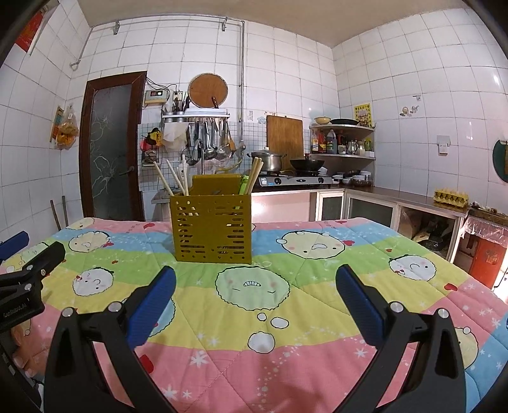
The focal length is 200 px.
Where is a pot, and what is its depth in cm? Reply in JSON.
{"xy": [272, 161], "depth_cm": 147.7}
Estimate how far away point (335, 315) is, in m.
0.202
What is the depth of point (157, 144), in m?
1.447
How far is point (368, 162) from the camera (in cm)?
186.2
